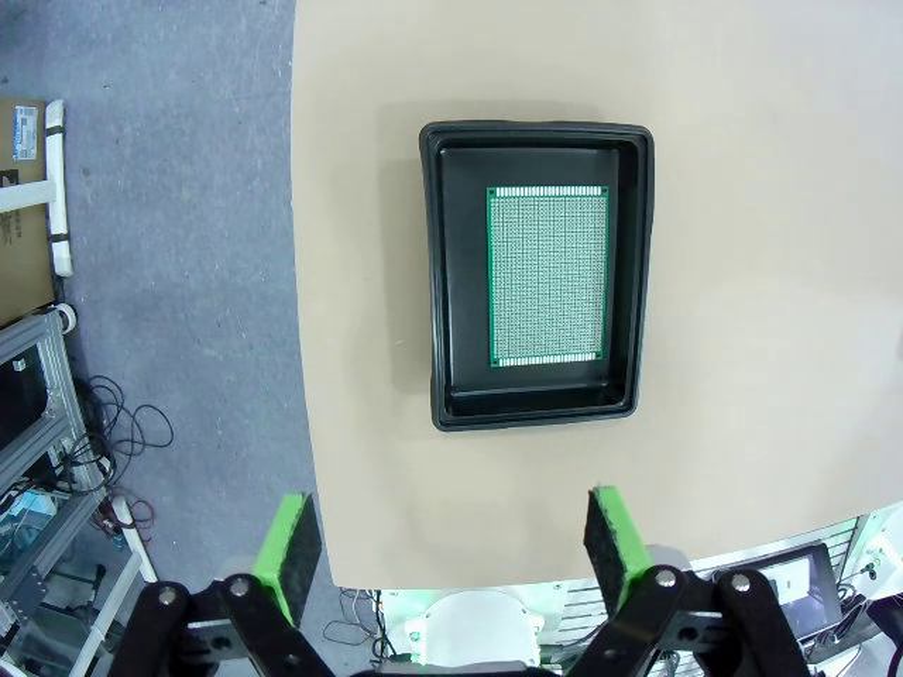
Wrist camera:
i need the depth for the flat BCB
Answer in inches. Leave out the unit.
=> 12.8
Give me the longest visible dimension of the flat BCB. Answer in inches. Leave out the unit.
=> 4.7
